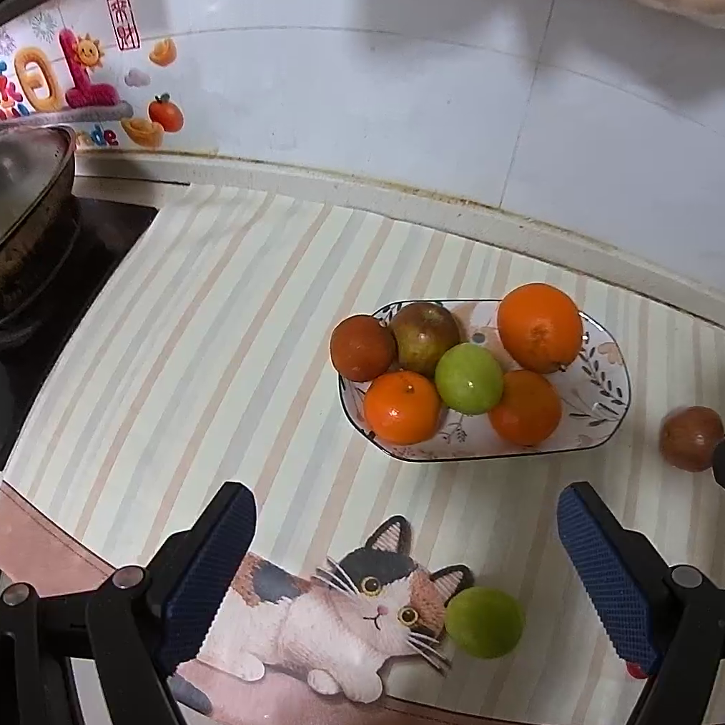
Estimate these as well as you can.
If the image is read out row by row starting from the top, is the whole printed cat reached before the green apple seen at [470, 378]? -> no
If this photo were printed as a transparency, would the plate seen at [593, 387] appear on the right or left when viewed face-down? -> left
